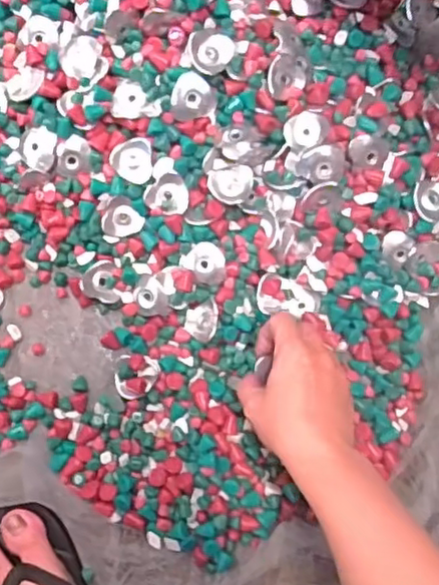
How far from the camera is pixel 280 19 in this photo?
551mm

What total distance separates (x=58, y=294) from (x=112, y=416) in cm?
11.5

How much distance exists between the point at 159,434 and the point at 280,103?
0.949 feet

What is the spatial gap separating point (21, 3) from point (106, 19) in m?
0.070

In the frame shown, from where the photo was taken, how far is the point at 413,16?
0.582m

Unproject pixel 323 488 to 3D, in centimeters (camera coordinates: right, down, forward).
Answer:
(6.4, 12.1, 40.3)

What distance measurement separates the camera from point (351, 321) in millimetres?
564

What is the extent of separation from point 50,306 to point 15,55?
20.8cm

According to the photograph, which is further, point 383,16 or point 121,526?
point 383,16

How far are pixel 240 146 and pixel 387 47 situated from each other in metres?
0.168

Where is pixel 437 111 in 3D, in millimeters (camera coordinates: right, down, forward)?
(191, -159, 580)

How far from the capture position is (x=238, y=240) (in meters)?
0.540

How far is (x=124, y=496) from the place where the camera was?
51.0 centimetres

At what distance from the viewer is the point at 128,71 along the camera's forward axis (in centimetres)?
52.3

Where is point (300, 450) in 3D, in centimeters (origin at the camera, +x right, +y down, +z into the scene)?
(5.2, 10.3, 42.5)

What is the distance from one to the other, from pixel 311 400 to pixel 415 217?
0.665 feet

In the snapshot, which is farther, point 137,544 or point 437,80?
point 437,80

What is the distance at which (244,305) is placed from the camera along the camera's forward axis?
21.59 inches

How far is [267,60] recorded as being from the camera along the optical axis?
52.7cm

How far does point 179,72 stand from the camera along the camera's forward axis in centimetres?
51.8
